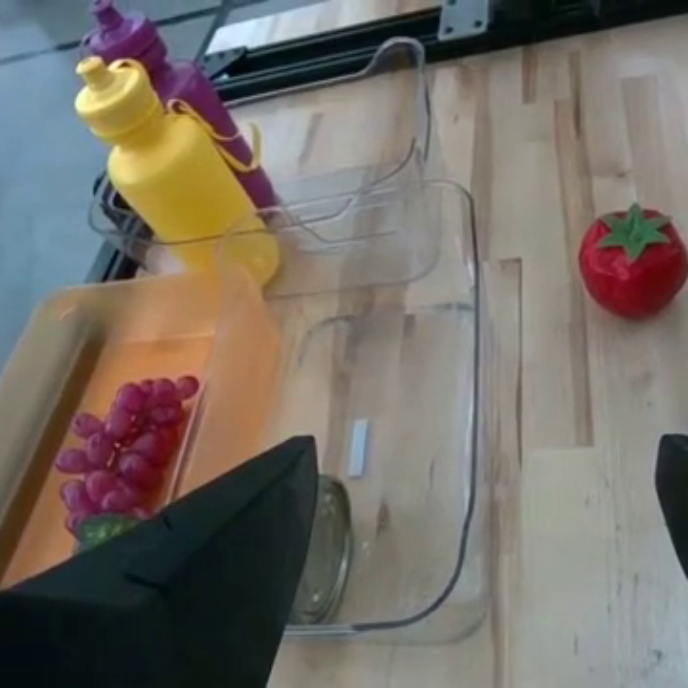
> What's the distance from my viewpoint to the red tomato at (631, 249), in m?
0.367 metres
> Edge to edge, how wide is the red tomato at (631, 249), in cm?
6.1 centimetres
